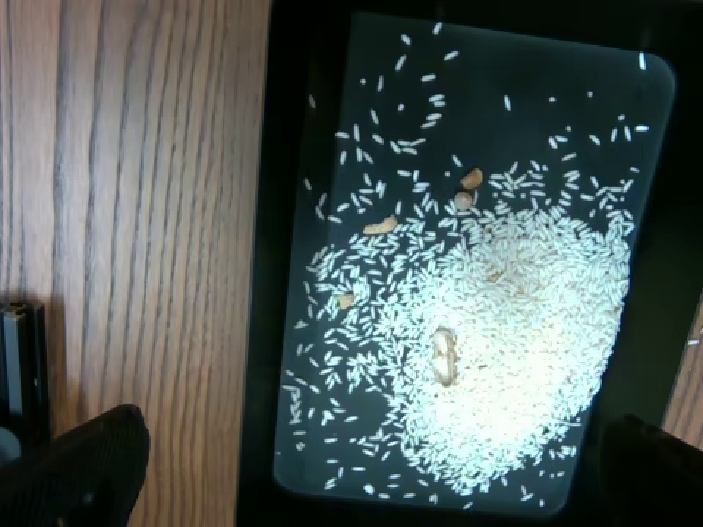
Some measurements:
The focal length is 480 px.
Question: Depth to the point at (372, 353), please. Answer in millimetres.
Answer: Around 245 mm

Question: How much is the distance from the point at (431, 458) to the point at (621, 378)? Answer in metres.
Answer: Around 0.110 m

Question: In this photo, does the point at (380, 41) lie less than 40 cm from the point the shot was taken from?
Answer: Yes

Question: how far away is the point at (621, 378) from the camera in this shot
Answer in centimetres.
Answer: Around 24.3 cm

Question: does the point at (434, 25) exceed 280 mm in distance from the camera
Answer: No

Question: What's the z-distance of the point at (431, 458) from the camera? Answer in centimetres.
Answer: Around 25.9 cm

